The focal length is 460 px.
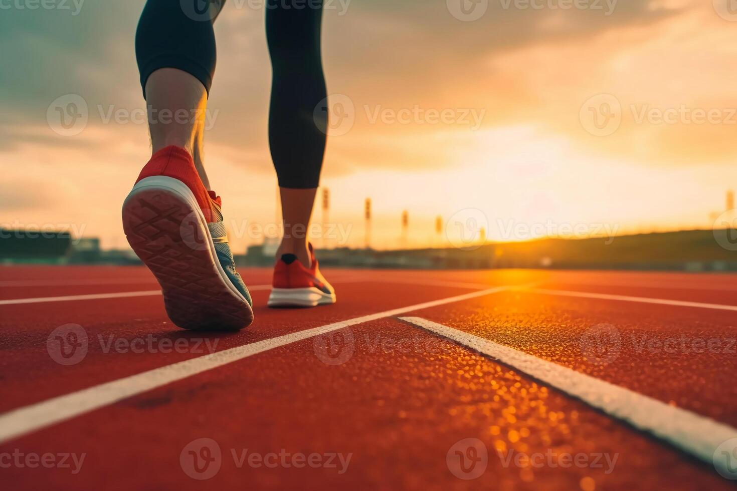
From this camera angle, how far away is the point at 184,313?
5.15 feet

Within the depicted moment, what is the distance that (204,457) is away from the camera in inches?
25.5

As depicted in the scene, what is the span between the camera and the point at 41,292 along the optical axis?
11.9 ft

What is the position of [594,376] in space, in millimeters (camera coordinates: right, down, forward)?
(507, 293, 1020)

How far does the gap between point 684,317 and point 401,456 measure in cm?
217

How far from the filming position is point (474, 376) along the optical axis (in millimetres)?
1030

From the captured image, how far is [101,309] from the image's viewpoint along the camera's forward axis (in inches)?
96.2

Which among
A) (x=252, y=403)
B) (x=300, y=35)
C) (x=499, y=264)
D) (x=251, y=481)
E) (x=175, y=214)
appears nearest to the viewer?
(x=251, y=481)

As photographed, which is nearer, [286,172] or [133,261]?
[286,172]

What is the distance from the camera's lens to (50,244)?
35.0m

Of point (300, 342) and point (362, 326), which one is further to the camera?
point (362, 326)

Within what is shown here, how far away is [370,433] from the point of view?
2.33 feet

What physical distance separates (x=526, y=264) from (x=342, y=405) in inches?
1184

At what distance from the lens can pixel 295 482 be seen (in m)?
0.59

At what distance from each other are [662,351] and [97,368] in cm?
152

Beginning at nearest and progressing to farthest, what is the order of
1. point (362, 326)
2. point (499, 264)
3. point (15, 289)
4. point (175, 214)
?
1. point (175, 214)
2. point (362, 326)
3. point (15, 289)
4. point (499, 264)

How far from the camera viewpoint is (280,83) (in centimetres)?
235

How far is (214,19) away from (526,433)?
70.6 inches

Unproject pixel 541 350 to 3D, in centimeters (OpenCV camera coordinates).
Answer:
(51, 31, 133)

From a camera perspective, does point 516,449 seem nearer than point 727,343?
Yes

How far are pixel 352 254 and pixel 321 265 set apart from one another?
20.3m

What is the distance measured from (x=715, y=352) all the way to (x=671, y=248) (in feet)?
251

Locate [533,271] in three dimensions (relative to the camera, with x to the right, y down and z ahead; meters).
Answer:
(6.64, 1.04, 18.34)
